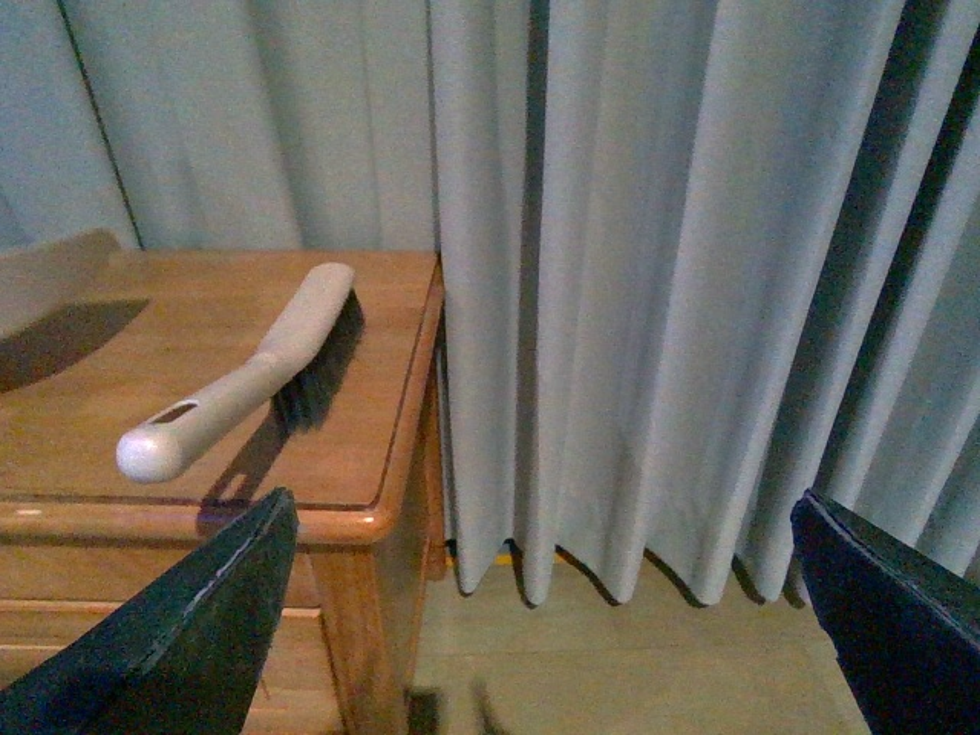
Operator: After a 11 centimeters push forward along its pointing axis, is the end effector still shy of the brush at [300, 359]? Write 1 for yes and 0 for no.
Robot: 1
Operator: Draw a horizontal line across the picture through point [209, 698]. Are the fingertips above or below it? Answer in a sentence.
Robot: In the picture, the fingertips are above point [209, 698].
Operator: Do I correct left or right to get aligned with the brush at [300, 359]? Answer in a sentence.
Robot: For the brush at [300, 359], it's left.
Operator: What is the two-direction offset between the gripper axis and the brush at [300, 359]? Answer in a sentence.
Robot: It's 12.9 centimeters left and 11.6 centimeters down in the gripper's frame.
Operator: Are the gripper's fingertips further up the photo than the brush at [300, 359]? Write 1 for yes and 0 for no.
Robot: 0.
